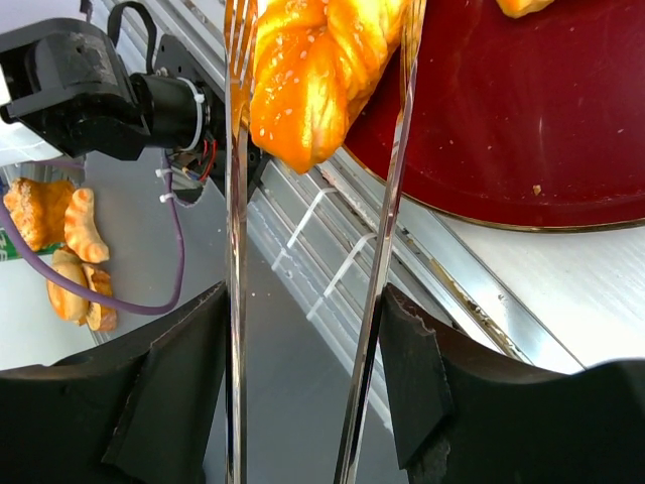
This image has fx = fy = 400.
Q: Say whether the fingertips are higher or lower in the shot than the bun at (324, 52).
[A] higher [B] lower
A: B
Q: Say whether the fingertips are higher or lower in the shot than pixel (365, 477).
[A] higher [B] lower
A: A
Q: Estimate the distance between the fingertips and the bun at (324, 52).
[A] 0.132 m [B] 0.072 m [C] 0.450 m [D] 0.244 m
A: A
